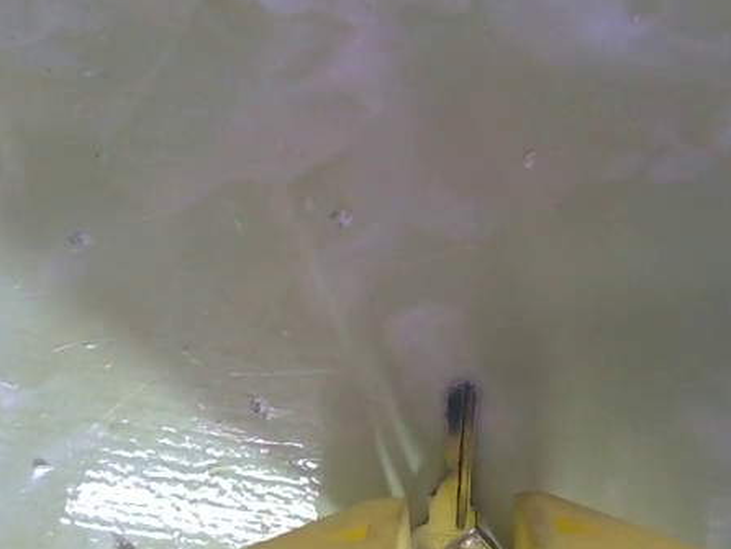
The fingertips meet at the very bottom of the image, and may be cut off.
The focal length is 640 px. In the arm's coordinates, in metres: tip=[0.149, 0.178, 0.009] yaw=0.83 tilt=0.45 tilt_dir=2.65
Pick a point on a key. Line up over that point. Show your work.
Key: at (459, 456)
Where the gripper would land: (461, 522)
Offset right in the picture ~ 0.000 m
Offset up in the picture ~ 0.010 m
Picture right, in the arm's axes = (cos(yaw), sin(yaw)) = (cos(0.83), sin(0.83)) = (0.675, 0.738)
Picture up, in the arm's axes = (-sin(yaw), cos(yaw)) = (-0.738, 0.675)
Move = offset right * picture right + offset up * picture up = 0.000 * (0.675, 0.738) + 0.010 * (-0.738, 0.675) = (-0.007, 0.007) m
Target = tip + move = (0.149, 0.178) + (-0.007, 0.007) = (0.142, 0.185) m
Distance to move = sqrt((-0.007)**2 + 0.007**2) = 0.010 m
Lined up already (within 0.02 m)? 0.010 < 0.02, so yes
